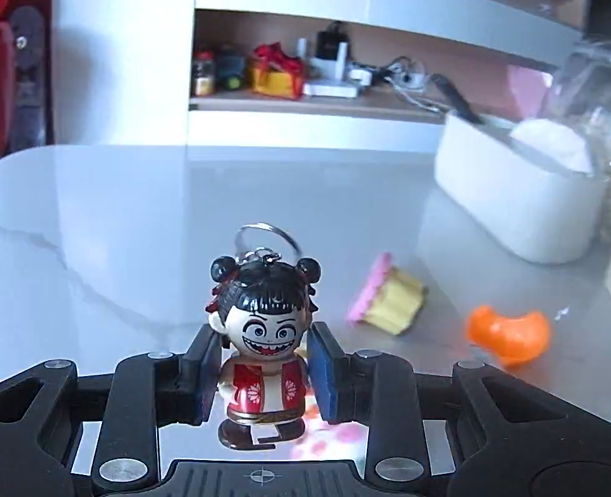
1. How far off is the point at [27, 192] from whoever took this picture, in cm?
approx. 45.8 cm
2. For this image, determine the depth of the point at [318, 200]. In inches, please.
approx. 21.4 in
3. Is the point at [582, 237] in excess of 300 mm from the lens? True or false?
true
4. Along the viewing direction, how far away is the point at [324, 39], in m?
approx. 1.691 m
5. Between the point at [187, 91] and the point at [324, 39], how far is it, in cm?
approx. 63.8 cm
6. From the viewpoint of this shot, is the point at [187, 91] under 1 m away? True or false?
false
